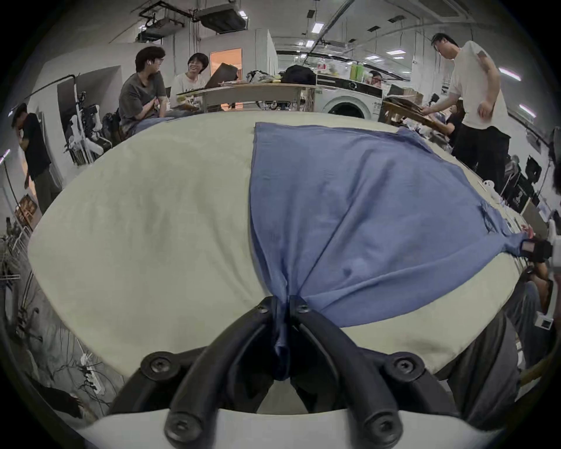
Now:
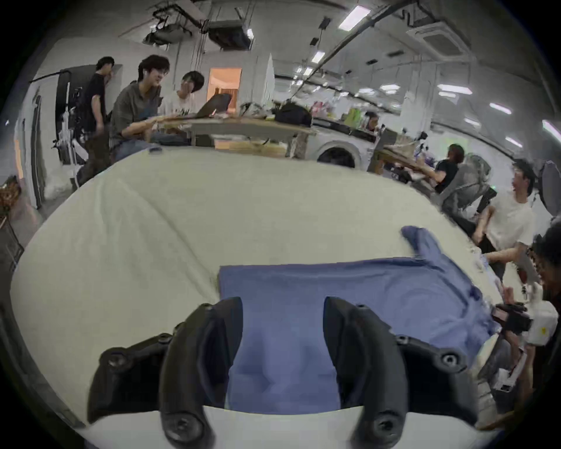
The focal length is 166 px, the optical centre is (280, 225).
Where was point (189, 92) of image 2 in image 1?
[197, 72]
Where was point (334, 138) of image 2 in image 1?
[341, 94]
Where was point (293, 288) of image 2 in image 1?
[298, 149]
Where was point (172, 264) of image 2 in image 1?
[195, 149]
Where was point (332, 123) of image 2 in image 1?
[336, 80]
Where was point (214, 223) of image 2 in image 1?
[231, 132]
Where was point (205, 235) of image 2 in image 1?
[224, 136]
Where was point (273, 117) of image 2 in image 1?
[279, 79]
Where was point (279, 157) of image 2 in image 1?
[288, 110]
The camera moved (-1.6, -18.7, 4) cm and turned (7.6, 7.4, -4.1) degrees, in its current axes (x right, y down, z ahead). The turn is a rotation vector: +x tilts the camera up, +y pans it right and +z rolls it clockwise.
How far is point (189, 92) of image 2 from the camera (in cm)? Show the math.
Match in image 1: (197, 72)
Lens distortion: too large to triangulate
Estimated depth ~ 106.7 cm
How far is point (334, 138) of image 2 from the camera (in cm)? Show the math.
Match in image 1: (341, 94)
Lens distortion: too large to triangulate
Estimated depth ~ 112.5 cm
